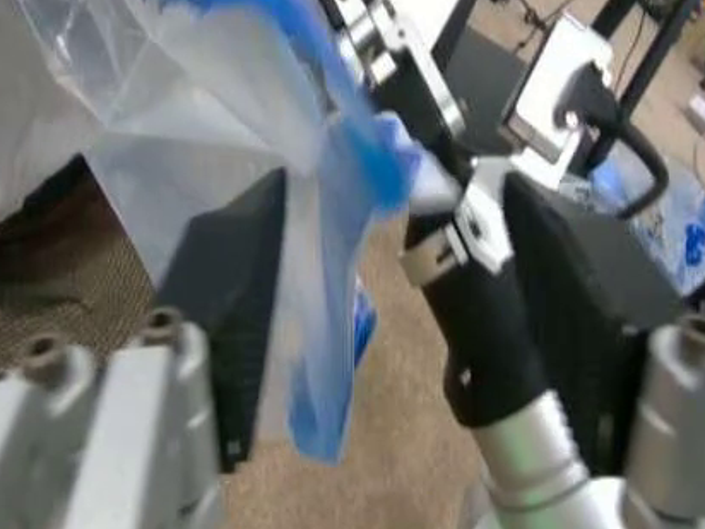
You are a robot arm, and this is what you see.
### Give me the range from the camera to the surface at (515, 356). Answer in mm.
Around 227 mm.

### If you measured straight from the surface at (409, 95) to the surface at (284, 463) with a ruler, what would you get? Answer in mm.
Around 444 mm.

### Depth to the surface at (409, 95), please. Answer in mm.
Around 243 mm.

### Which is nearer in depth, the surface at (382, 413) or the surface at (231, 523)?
The surface at (231, 523).

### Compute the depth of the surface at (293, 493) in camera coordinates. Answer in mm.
Around 603 mm.

